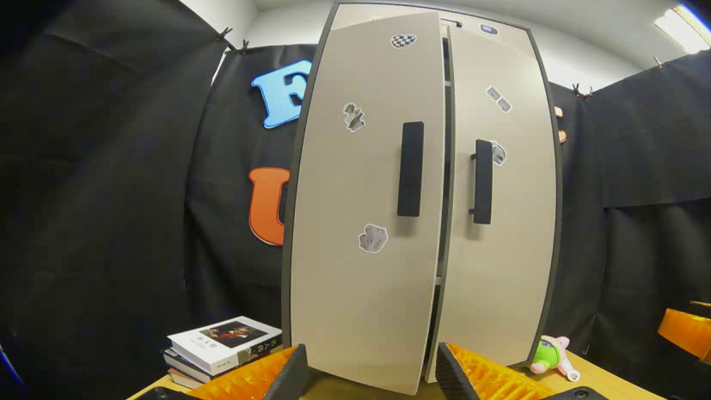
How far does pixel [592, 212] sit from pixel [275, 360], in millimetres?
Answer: 1271 mm.
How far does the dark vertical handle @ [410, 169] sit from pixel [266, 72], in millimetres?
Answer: 1009 mm.
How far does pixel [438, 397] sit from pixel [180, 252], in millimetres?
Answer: 923 mm.
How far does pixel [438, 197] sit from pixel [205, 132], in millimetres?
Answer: 958 mm.
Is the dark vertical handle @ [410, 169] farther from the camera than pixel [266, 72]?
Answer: Nope.
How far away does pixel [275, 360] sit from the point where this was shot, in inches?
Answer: 4.6 in.
